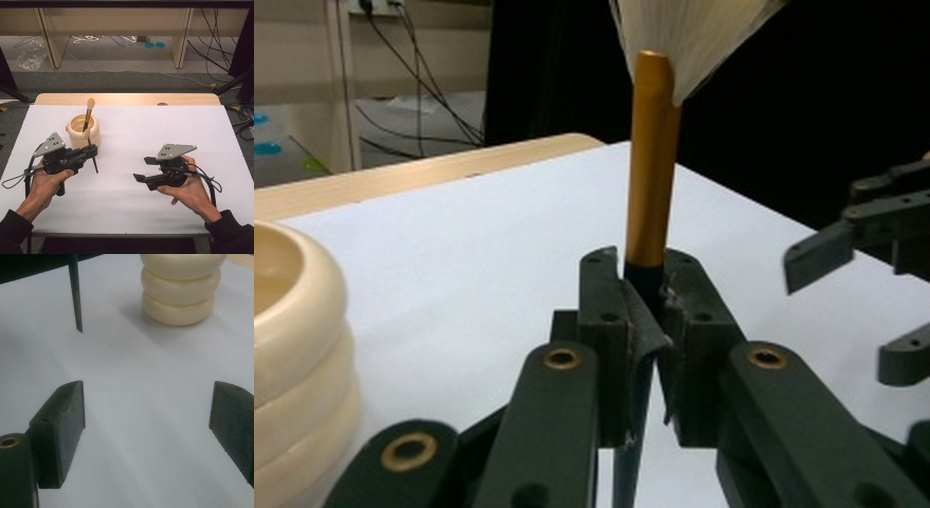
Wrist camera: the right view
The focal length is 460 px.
Depth of the spot at (504,210) from the viewer, in centimetres?
Answer:
44.6
So is the brush at (649,159) further from the camera than 5.6 cm, would you say? Answer yes or no.
Answer:
yes
ok so the spot at (274,176) and the spot at (903,284), which one is further away from the camera in this shot
Answer:
spot at (274,176)
Estimate how far the brush at (649,159) lies from the spot at (515,369) in the physical scene. (Unit: centimetres)
Answer:
22.8
Can you tell if the spot at (411,227) is more than 20 cm away from the camera? Answer yes or no.
Answer:
yes
distance camera the spot at (922,229)
(Unit: centimetres)
Answer:
21.8
